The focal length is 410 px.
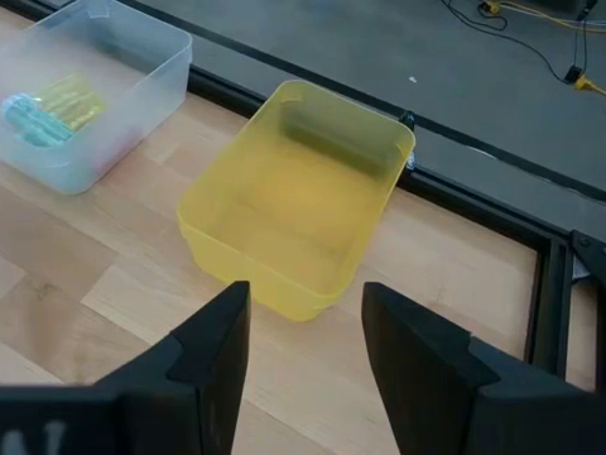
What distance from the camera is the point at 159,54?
0.415 metres

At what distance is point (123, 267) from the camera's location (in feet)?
1.026

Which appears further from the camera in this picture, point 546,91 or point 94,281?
point 546,91

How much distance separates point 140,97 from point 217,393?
336 mm

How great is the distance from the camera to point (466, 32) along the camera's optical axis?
8.827 ft

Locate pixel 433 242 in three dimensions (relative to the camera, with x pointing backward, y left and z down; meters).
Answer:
(-0.379, -0.118, 0.013)

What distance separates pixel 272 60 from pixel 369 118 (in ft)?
6.457

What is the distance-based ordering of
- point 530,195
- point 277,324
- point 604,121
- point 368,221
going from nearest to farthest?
point 277,324 → point 368,221 → point 530,195 → point 604,121

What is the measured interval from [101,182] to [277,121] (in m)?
0.169

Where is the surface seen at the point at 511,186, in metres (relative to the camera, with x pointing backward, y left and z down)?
(-1.942, -0.957, -0.188)

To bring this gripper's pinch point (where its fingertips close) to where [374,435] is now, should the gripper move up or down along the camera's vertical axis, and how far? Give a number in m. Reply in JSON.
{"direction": "down", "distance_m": 0.123}

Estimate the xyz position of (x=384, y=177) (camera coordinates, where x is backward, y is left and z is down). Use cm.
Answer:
(-39.6, -7.7, -4.7)

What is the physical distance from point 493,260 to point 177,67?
33.9 centimetres

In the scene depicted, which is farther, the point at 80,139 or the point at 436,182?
the point at 436,182

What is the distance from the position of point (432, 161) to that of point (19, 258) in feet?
6.105

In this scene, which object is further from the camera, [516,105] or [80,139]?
[516,105]

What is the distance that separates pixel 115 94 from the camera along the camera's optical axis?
1.347 ft

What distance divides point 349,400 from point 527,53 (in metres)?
3.006

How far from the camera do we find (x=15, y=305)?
28.1cm

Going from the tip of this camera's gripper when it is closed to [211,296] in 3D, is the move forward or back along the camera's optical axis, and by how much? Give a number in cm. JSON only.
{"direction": "forward", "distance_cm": 20.4}

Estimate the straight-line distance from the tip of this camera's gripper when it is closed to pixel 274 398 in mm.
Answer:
201

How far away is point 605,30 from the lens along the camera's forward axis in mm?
3038

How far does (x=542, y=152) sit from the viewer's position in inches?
83.56

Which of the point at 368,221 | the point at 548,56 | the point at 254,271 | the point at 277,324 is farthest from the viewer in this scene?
the point at 548,56

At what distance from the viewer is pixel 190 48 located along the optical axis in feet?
1.240

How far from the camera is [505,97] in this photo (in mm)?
2344

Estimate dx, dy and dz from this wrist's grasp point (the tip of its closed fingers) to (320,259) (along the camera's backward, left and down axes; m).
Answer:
(-0.236, -0.011, 0.008)
